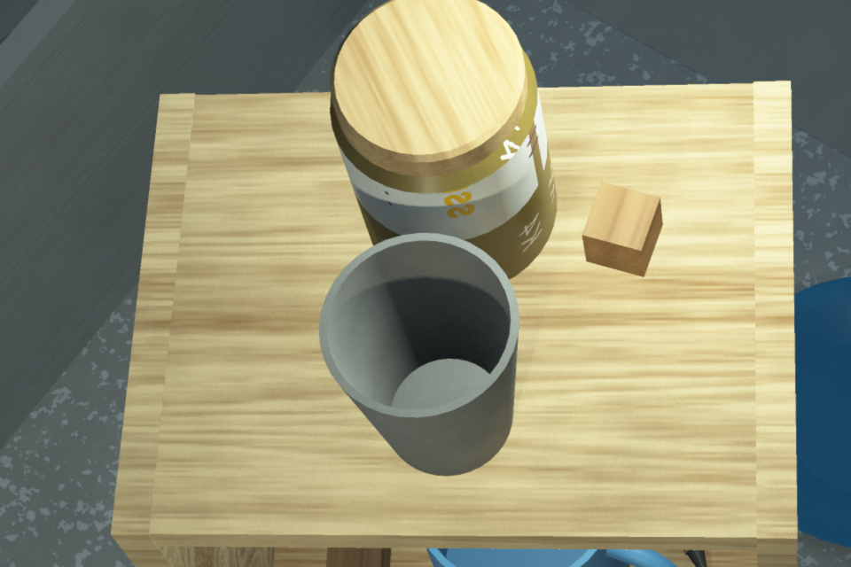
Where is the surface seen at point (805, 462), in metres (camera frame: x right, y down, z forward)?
(0.256, 0.121, 1.613)

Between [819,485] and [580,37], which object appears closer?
[819,485]

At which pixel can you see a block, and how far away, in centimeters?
[622, 229], 91.0 centimeters

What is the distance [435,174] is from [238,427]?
0.14m

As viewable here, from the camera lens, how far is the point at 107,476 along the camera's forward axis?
1.68 m

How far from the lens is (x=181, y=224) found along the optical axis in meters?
0.96

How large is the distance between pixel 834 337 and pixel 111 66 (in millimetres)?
526

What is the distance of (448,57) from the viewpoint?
850mm

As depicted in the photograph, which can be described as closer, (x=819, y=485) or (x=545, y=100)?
(x=545, y=100)

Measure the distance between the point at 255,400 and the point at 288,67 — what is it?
0.87 meters

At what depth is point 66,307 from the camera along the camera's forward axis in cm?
167.5

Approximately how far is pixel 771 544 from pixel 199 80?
0.87 m

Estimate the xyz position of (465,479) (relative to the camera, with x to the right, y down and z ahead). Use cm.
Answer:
(1.5, 7.4, 90.1)

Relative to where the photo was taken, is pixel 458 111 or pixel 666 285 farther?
pixel 666 285

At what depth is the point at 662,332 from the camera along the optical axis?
3.004ft

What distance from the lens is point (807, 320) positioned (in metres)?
1.65

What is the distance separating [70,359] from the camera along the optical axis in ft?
5.64

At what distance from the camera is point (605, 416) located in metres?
0.90
